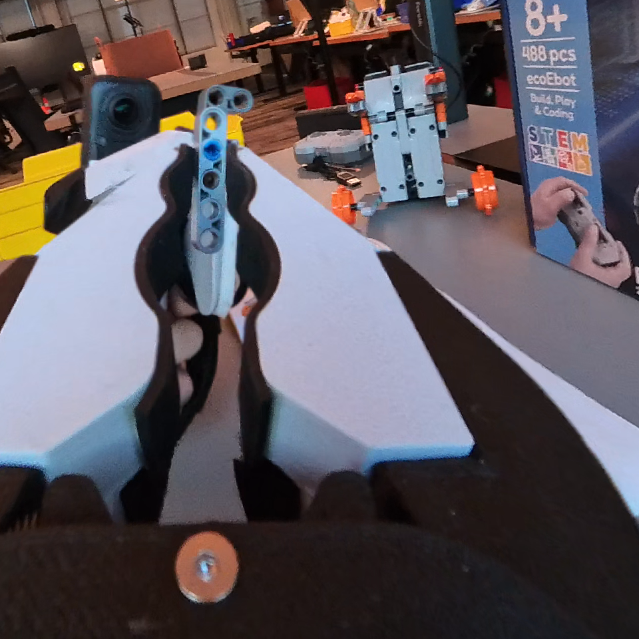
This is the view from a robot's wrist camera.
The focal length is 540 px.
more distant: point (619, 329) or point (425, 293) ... point (619, 329)
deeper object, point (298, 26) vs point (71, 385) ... point (298, 26)
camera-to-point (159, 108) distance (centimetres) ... 28.1
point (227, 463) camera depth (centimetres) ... 27.2
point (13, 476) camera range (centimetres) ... 6.2
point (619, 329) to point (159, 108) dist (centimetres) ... 26.8
